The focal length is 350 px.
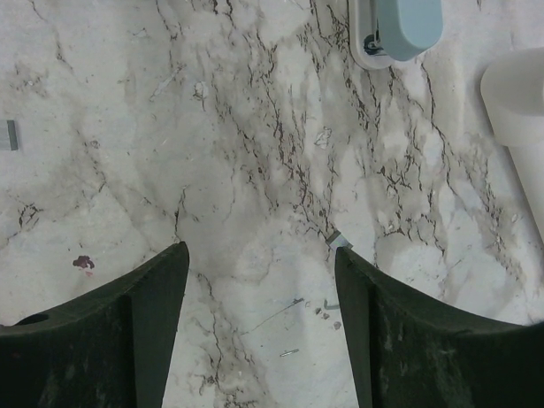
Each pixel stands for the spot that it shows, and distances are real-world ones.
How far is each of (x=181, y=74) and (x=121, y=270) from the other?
0.104m

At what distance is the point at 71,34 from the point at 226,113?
75 mm

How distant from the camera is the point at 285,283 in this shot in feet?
0.683

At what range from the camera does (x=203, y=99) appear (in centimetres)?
17.1

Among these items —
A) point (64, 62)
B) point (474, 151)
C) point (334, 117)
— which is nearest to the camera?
point (64, 62)

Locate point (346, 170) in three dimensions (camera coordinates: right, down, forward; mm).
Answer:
(43, -19, 200)

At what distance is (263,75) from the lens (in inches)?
6.91

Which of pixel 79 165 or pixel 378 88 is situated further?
pixel 378 88

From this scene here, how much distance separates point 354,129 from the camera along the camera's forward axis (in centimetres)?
19.5

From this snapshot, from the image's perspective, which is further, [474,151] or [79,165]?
[474,151]

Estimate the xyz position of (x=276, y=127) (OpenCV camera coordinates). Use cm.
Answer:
(0.2, -4.0, 18.4)

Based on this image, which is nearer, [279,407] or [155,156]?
[155,156]

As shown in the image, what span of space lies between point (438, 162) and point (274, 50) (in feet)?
0.395

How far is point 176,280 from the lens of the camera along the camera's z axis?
13.4 cm

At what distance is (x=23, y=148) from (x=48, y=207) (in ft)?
0.095

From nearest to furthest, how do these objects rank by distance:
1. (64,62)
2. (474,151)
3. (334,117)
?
(64,62)
(334,117)
(474,151)

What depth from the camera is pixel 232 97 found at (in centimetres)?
17.5

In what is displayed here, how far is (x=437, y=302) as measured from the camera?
0.281 feet

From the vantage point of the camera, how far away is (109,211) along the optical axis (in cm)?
17.3

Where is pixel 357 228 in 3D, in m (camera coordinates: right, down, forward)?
(0.052, 0.015, 0.211)

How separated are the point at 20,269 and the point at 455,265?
261 mm

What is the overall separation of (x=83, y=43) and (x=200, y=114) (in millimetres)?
58

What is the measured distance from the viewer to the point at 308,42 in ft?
0.580
